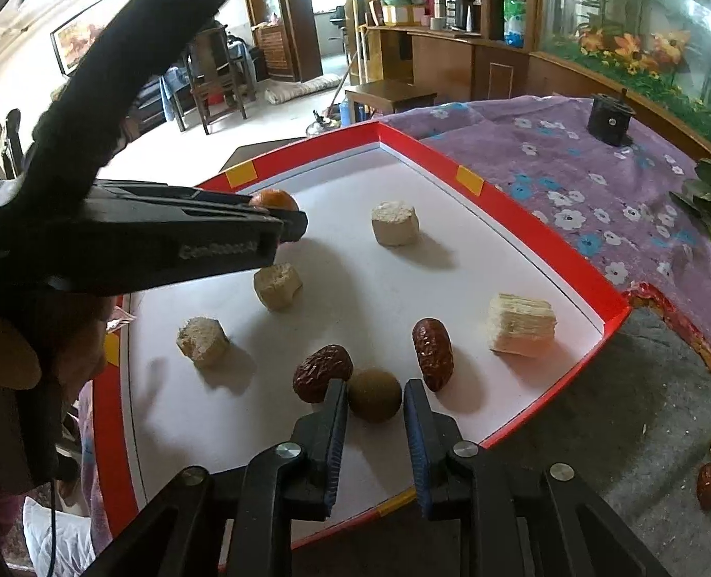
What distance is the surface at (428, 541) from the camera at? About 3.6in.
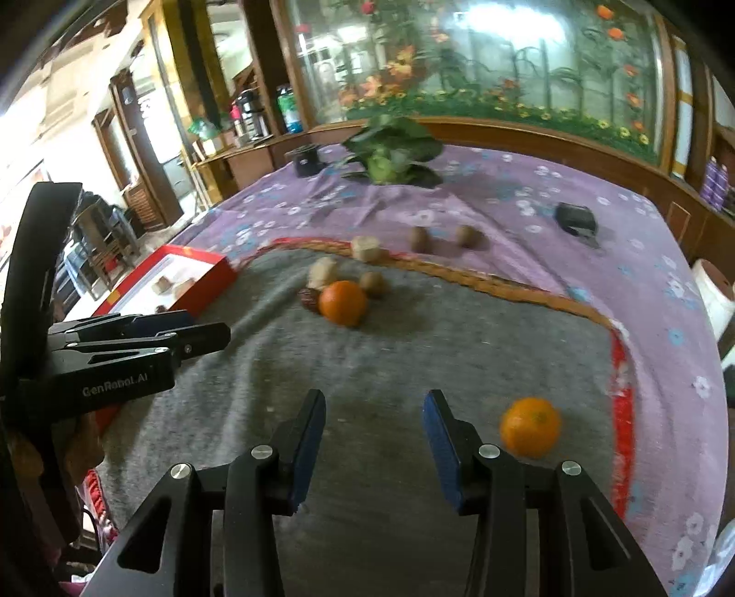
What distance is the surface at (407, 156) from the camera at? About 12.9in.
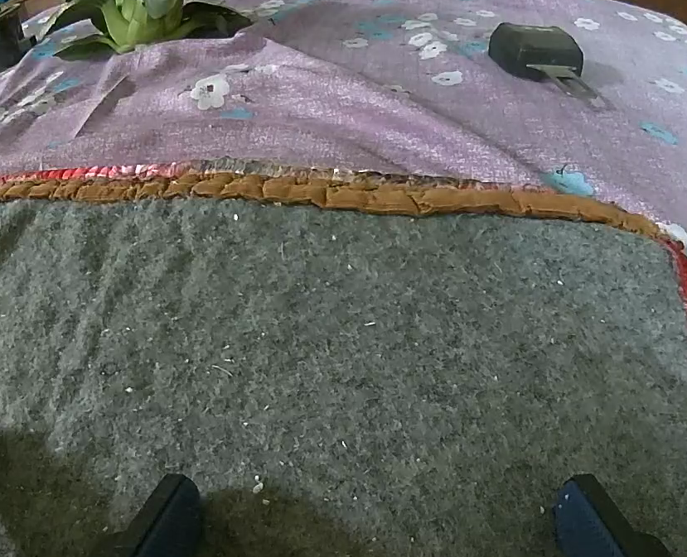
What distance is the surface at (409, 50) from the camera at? About 12.4in.
